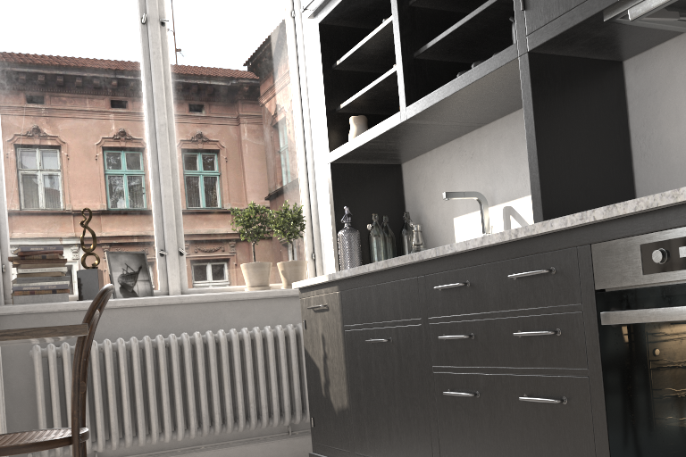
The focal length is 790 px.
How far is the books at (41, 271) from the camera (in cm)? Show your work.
Edges: (17, 272), (67, 271)
Physical size ≈ 25.0 cm
Size in pixels = √((67 - 17)² + (272 - 271)²) = 50 px
Distance from the camera = focal length × physical size / size in pixels = 790 × 25.0 / 50 = 395.0 cm
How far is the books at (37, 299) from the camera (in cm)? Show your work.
Edges: (12, 299), (68, 297)
Physical size ≈ 27.9 cm
Size in pixels = √((68 - 12)² + (299 - 297)²) = 56 px
Distance from the camera = focal length × physical size / size in pixels = 790 × 27.9 / 56 = 393.6 cm
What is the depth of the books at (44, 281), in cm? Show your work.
Edges: (12, 281), (69, 280)
Physical size ≈ 28.3 cm
Size in pixels = √((69 - 12)² + (281 - 280)²) = 57 px
Distance from the camera = focal length × physical size / size in pixels = 790 × 28.3 / 57 = 392.2 cm
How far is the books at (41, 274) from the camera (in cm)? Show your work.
Edges: (16, 276), (66, 274)
Physical size ≈ 25.0 cm
Size in pixels = √((66 - 16)² + (276 - 274)²) = 50 px
Distance from the camera = focal length × physical size / size in pixels = 790 × 25.0 / 50 = 395.0 cm
